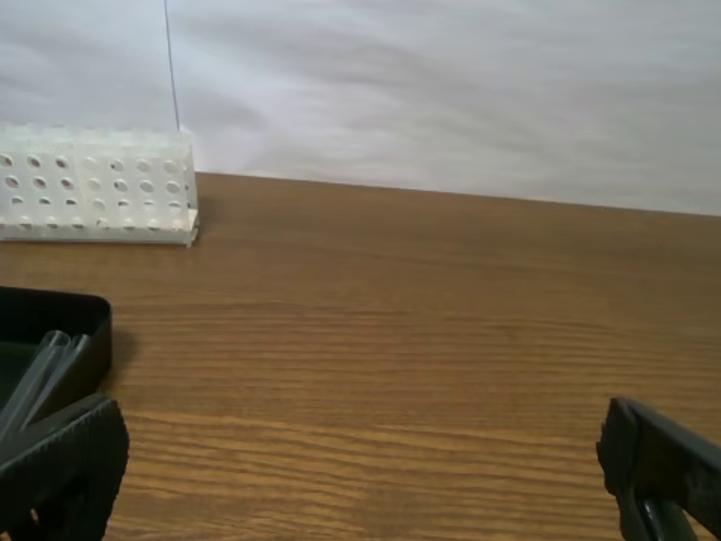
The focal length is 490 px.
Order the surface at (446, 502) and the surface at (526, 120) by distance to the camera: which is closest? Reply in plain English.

Comparing the surface at (446, 502) with the surface at (526, 120), the nearer to the camera is the surface at (446, 502).

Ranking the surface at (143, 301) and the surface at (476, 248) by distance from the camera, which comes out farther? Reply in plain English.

Between the surface at (143, 301) and the surface at (476, 248), the object deeper in the scene is the surface at (476, 248).

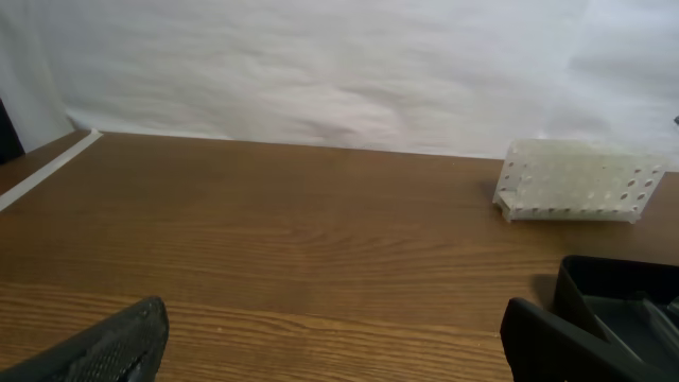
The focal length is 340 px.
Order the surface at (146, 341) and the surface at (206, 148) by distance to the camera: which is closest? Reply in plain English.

Comparing the surface at (146, 341) with the surface at (206, 148), the nearer to the camera is the surface at (146, 341).

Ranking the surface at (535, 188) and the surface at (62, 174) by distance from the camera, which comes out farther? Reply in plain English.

Between the surface at (535, 188) and the surface at (62, 174), the object deeper in the scene is the surface at (62, 174).

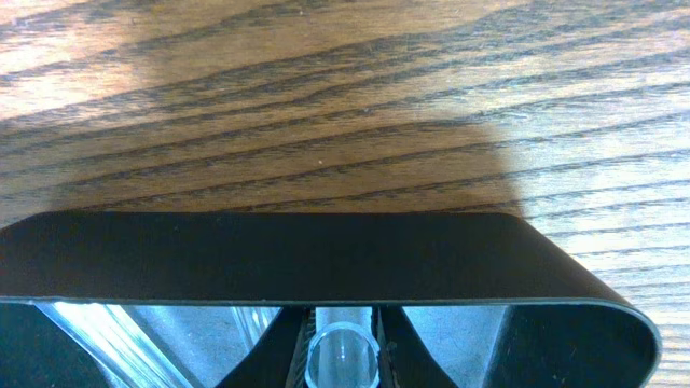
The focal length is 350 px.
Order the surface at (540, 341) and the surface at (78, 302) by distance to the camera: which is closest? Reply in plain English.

Comparing the surface at (540, 341) with the surface at (78, 302), the nearer to the camera is the surface at (78, 302).

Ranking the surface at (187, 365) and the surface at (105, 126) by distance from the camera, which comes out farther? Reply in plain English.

Between the surface at (187, 365) and the surface at (105, 126), the object deeper in the scene is the surface at (187, 365).

